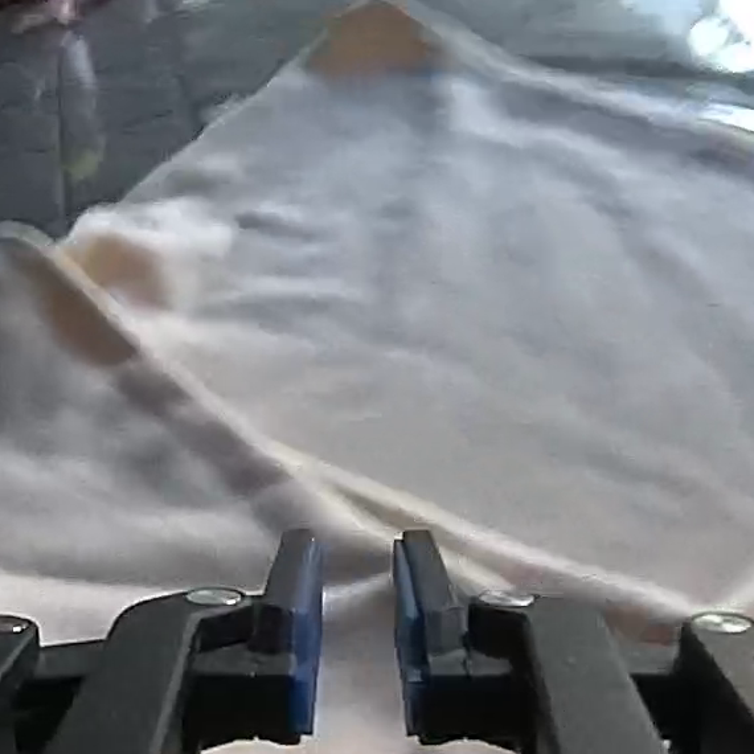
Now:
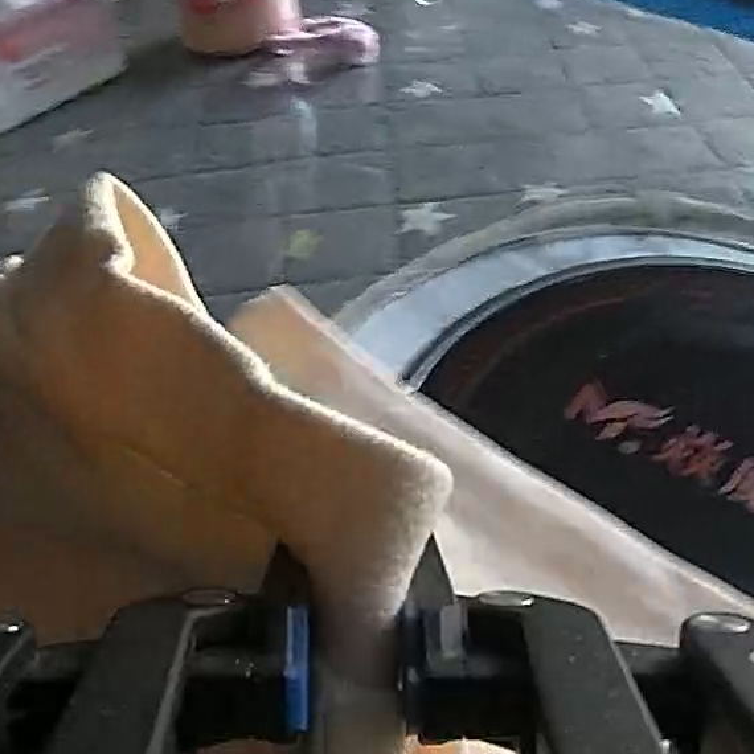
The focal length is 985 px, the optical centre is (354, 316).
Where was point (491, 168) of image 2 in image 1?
[292, 57]
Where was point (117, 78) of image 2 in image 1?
out of view
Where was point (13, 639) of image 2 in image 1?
on the gripper
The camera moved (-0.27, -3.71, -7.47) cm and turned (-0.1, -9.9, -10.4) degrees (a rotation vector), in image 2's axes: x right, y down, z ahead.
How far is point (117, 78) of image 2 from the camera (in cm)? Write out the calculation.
In image 1: out of view, so can't triangulate
Depth by eye: about 63.2 cm
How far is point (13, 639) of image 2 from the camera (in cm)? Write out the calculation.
In image 1: it moves with the camera, so can't triangulate
Depth by eye: about 8.3 cm
